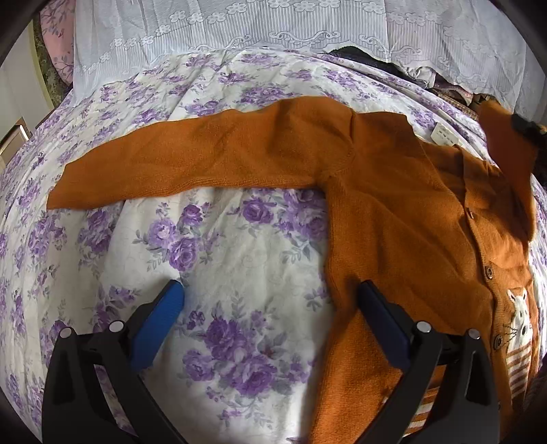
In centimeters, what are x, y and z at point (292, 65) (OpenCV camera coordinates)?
(3.7, -27.0, 28.0)

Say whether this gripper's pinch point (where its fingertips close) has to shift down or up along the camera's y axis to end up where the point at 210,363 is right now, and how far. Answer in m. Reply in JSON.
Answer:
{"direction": "down", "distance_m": 0.028}

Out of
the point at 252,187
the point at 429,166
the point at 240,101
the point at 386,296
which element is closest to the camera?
the point at 386,296

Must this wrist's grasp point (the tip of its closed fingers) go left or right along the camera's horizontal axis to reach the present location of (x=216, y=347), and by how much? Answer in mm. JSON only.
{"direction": "left", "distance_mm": 24}

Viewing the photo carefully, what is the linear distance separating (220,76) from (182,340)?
13.66 inches

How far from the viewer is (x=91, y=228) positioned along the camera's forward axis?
12.5 centimetres

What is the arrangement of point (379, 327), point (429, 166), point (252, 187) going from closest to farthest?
point (379, 327) < point (252, 187) < point (429, 166)

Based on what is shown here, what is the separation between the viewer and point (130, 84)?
34.6cm

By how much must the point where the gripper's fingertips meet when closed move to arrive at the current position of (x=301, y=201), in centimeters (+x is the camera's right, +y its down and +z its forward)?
(2.0, -4.9, 0.0)

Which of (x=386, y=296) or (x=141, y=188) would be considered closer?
(x=386, y=296)

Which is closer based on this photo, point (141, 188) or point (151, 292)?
point (151, 292)

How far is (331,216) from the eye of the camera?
0.116 meters

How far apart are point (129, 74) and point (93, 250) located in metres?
0.595

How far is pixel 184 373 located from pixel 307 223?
104mm

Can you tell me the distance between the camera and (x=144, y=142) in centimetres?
17.0

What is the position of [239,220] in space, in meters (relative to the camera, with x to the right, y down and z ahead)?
(-0.018, -0.002, 0.121)

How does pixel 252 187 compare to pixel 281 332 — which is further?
pixel 252 187

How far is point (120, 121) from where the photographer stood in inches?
8.74

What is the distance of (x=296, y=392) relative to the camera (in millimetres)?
72

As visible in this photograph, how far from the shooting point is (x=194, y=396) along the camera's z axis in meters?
0.066

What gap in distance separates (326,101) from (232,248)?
17.3cm

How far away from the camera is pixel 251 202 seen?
129 mm

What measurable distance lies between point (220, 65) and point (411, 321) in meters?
0.432

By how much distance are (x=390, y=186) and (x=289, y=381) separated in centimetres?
14.7

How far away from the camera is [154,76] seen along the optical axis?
34.6 centimetres

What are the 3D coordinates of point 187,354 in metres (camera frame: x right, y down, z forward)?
(-0.038, 0.060, 0.078)

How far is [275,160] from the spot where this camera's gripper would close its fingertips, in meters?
0.082
